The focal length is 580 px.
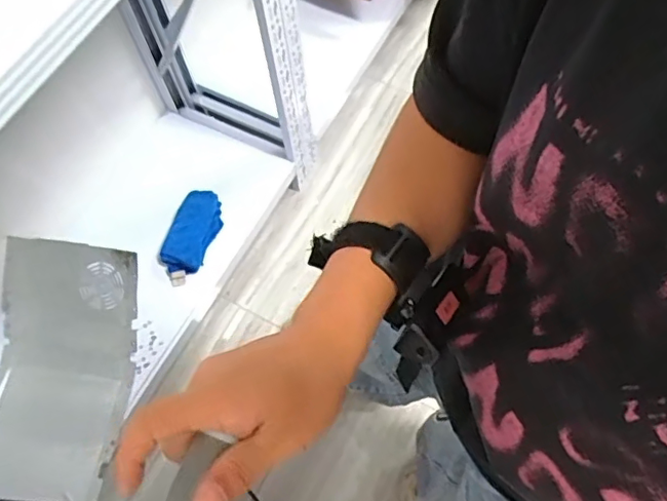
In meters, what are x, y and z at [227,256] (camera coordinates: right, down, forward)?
(-0.257, 0.014, 1.409)

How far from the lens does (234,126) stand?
5.089 ft

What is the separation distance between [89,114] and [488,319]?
117.6cm

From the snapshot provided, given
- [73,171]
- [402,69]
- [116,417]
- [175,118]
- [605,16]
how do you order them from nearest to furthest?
[605,16] < [116,417] < [73,171] < [175,118] < [402,69]

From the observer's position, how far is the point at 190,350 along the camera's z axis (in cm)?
135.9

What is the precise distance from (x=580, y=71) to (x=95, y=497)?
1.191 metres

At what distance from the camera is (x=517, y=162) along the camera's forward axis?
29.4 centimetres

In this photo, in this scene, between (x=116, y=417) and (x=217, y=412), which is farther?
(x=116, y=417)

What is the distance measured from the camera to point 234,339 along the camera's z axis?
1.405 metres

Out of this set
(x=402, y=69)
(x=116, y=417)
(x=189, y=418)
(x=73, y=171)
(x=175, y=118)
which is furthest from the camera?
(x=402, y=69)

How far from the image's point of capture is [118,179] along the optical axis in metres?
1.439

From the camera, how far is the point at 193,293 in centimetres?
136.9

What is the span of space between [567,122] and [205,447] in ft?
0.773

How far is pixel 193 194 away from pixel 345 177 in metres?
0.429

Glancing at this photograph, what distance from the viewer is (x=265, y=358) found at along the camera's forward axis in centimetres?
31.9

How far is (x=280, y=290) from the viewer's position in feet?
4.773

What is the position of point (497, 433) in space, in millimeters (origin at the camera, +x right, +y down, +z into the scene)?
(99, 111, 354)

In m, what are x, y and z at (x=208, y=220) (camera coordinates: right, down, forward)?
(-0.291, -0.071, 1.360)

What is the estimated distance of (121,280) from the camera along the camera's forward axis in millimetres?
1226

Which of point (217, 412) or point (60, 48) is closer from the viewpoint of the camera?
point (217, 412)

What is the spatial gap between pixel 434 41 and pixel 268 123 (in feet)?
3.680

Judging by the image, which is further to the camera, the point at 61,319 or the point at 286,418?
the point at 61,319

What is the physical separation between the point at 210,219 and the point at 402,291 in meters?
1.047
